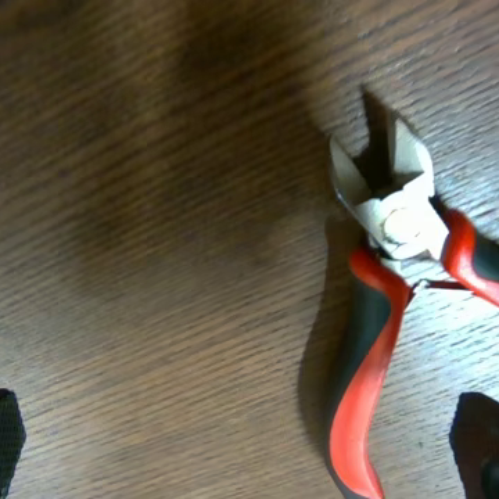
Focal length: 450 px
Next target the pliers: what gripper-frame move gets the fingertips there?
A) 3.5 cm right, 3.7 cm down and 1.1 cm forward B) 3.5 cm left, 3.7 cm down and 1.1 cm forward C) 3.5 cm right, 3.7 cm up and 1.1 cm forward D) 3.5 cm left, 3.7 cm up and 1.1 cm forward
C)
